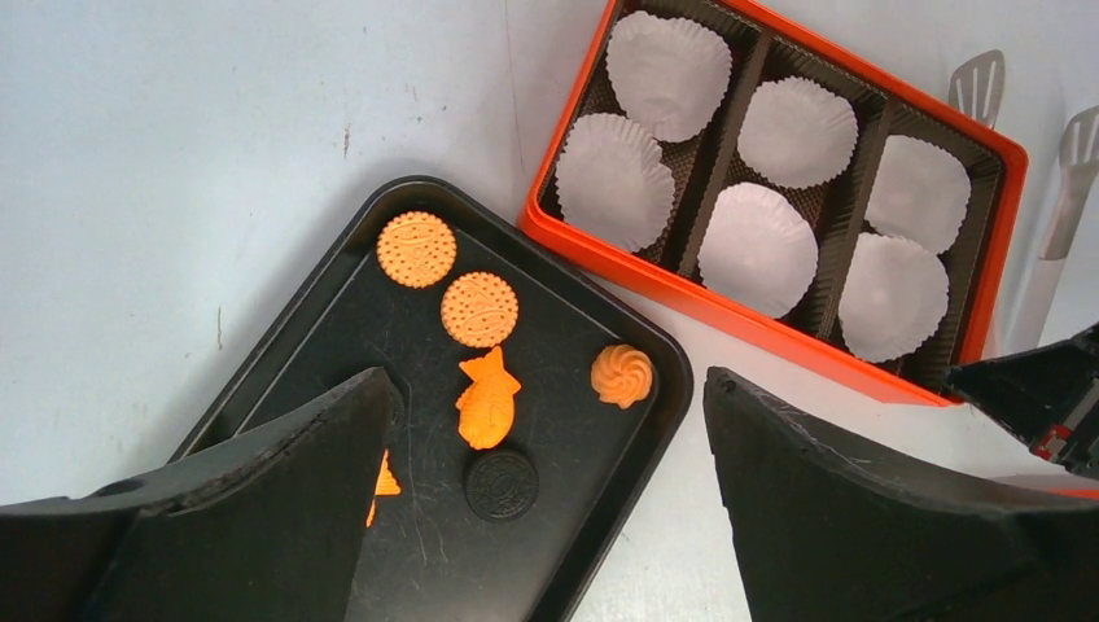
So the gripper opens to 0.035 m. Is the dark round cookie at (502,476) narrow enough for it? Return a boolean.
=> False
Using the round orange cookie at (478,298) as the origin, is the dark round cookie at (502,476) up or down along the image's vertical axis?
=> Down.
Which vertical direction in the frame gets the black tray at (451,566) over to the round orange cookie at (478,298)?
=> Up.
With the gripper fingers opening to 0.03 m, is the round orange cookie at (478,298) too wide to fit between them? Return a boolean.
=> True
